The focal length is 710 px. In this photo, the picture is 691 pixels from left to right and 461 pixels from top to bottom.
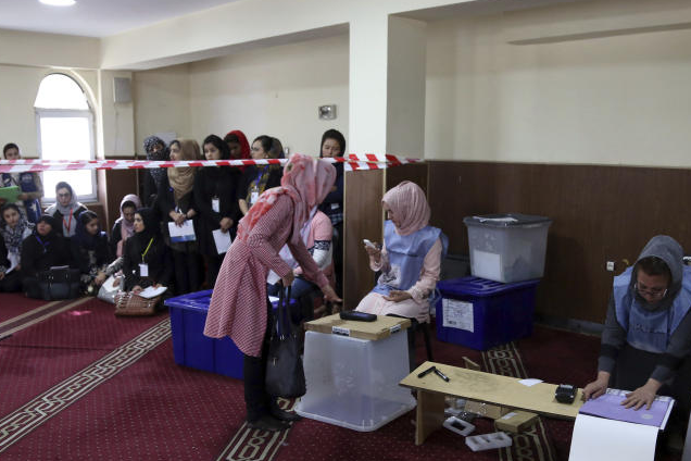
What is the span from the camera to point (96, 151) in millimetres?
9560

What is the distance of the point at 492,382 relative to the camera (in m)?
3.38

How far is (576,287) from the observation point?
5630mm

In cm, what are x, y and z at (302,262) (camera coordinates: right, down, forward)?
(-23, 18, 390)

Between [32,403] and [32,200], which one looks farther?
[32,200]

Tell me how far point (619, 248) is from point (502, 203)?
1091 millimetres

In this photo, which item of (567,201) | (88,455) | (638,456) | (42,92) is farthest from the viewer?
(42,92)

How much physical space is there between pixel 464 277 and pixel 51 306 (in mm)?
3885

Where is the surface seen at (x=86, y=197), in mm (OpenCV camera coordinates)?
(-3368, -422, 9532)

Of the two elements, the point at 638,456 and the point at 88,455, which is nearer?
the point at 638,456

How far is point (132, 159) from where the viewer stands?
387 inches

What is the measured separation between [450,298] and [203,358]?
71.8 inches

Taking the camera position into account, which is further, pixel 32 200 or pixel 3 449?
pixel 32 200

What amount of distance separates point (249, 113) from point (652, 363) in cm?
648

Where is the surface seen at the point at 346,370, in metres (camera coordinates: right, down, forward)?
(0.00, 0.74, 3.72)

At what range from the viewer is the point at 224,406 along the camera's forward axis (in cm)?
414

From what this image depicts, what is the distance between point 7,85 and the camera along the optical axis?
8.75m

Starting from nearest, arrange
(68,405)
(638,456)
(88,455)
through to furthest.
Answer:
1. (638,456)
2. (88,455)
3. (68,405)

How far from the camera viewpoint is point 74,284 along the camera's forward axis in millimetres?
7066

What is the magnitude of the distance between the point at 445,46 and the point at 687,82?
83.9 inches

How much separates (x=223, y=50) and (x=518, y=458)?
5.36 meters

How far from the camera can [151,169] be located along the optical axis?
26.1ft

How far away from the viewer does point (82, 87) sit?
9.45m
